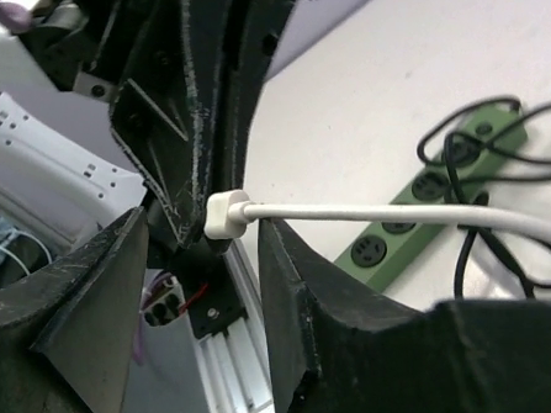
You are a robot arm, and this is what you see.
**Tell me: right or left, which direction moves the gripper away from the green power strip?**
left

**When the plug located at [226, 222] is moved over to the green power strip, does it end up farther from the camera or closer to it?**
farther

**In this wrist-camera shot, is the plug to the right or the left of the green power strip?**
left

